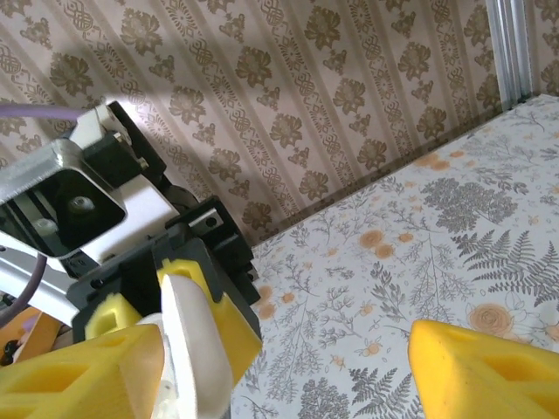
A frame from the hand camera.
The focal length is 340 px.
<question>Could you figure out which of the surface at (63, 55) and the surface at (258, 210) is farther away? Answer in a sentence.</question>
<answer>The surface at (258, 210) is the farther one.</answer>
<question>Depth of the surface at (461, 301) from the viewer, in cm? Tell me briefly.</question>
<answer>Close to 39.6 cm.</answer>
<question>Measure how far the surface at (258, 210) and the surface at (349, 71) are from each other. Answer in cm. Tell me briefly.</question>
<answer>Roughly 34.0 cm.</answer>
<question>Tell me the distance from the camera to the surface at (24, 319). Answer in cm. Tell me briefly.</question>
<answer>Somewhere near 80.8 cm.</answer>
<question>In this picture, how far from the camera is the surface at (349, 71), in cm? Answer in a sentence.</question>
<answer>The surface at (349, 71) sits about 65.4 cm away.</answer>
